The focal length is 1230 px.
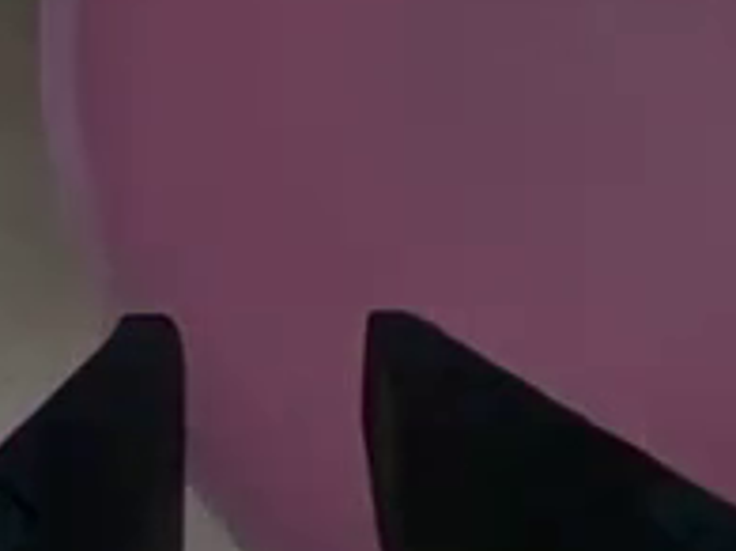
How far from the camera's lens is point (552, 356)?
0.170 m

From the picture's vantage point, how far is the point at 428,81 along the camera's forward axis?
167 millimetres

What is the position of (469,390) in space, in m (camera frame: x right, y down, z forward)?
(0.007, 0.008, 0.090)

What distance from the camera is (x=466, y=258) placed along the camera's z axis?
6.63 inches

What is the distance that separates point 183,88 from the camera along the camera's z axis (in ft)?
0.449

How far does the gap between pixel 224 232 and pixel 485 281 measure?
0.139ft

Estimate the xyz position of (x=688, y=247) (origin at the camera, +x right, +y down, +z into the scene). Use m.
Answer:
(0.043, -0.004, 0.179)

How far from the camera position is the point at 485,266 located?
169 mm

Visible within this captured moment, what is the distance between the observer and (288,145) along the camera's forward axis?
151 mm

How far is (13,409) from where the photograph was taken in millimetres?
183

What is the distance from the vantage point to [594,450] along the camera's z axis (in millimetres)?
81

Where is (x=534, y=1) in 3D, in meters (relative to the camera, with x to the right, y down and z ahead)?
(0.023, -0.038, 0.173)

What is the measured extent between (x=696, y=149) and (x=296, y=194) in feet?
0.203

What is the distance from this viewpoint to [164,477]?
0.082m

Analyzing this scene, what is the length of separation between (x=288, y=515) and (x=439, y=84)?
6.5 centimetres

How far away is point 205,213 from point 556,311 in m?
0.056
